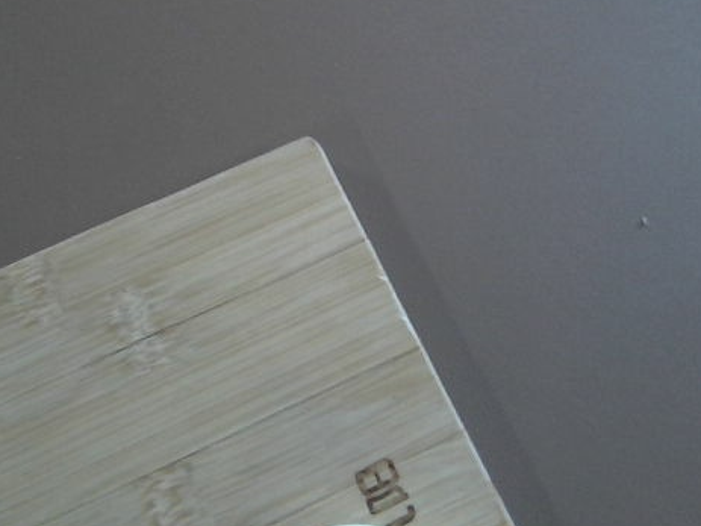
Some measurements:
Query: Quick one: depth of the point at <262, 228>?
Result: approx. 186 millimeters
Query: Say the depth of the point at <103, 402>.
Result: approx. 172 millimeters
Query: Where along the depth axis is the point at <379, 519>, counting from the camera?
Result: approx. 168 millimeters
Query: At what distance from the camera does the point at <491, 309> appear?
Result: approx. 199 millimeters
